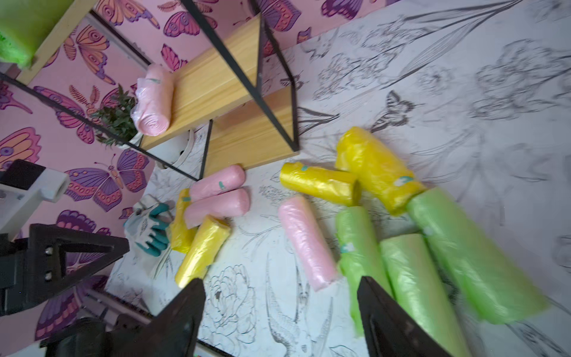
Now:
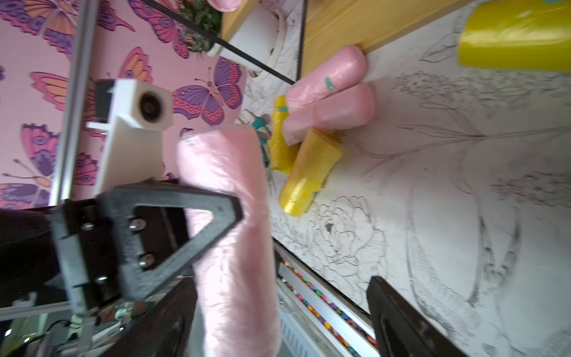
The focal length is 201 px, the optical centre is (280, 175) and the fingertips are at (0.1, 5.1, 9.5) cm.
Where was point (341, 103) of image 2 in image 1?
[228, 199]
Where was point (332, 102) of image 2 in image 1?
[223, 198]
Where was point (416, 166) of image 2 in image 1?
[269, 240]
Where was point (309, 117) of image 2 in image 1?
[206, 207]
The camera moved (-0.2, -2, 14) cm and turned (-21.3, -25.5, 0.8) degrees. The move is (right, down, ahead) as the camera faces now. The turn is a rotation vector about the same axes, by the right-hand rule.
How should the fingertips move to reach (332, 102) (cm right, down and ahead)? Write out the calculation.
In image 1: (223, 198)
Lens distortion: small, but non-square pixels can throw off triangulation
Depth ≈ 28.4 cm
Right of the camera ≈ 7.4 cm
Down from the camera ≈ -9.6 cm
Offset = (right, down, depth) − fingertips = (7.4, -9.6, 28.4) − (0.1, 5.1, 9.5) = (7.3, -14.7, 18.9) cm
Between the fingers? no
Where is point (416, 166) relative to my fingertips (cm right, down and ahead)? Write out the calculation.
In image 1: (269, 240)
Lens distortion: small
Without the rotation = (269, 240) rotated by (21.3, 25.5, -0.8) degrees = (362, 163)
Parallax in x = 362 − 416 = -54 px
Pixels from centre = 362 − 280 = 82 px
Depth = (focal length × move right − pixels from centre × move ahead) ÷ parallax = (201 × (-0.2) − 82 × 14) ÷ (-54) = (-40.2 − 1148) ÷ (-54) = -1188.2 ÷ (-54) = 22.0 cm
Right of the camera = (x − centre x) × depth ÷ focal length = (416 − 280) × 22.0 ÷ 201 = 14.9 cm
Down from the camera = (y − centre y) × depth ÷ focal length = (166 − 175) × 22.0 ÷ 201 = -1.0 cm
Offset = (right, down, depth) − fingertips = (14.9, -1.0, 22.0) − (0.1, 5.1, 9.5) = (14.8, -6.1, 12.5) cm
Between the fingers? no
